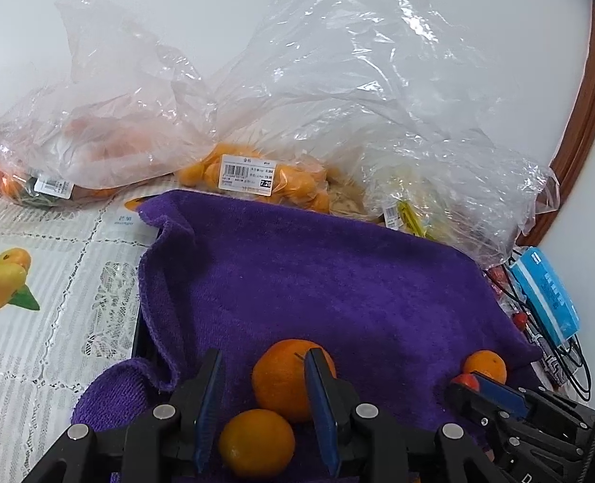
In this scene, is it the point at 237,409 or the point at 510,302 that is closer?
the point at 237,409

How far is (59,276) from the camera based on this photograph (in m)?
0.15

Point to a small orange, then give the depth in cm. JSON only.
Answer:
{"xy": [258, 444], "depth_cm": 9.8}

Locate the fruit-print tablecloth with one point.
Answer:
[8,333]

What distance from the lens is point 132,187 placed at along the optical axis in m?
0.26

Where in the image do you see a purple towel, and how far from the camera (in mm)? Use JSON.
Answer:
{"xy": [317, 285], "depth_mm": 231}

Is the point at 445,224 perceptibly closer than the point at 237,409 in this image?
No

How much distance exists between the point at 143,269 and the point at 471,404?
20.6cm

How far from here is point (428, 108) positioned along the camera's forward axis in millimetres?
137

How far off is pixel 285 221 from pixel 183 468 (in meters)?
0.20

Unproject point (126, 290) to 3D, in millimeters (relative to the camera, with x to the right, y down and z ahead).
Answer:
(-113, 30, 168)

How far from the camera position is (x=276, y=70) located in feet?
0.52

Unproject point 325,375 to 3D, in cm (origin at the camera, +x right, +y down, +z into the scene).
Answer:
(1.1, 4.6, 9.4)

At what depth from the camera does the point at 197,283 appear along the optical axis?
0.19 m

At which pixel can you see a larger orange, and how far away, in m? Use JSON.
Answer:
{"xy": [288, 380], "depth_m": 0.122}

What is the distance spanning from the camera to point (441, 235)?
314 mm

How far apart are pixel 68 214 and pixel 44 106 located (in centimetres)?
10.2

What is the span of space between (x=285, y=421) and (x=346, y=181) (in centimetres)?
23.8

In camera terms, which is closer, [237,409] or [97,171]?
[237,409]

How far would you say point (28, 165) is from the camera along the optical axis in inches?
6.42

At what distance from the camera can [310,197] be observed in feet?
0.99
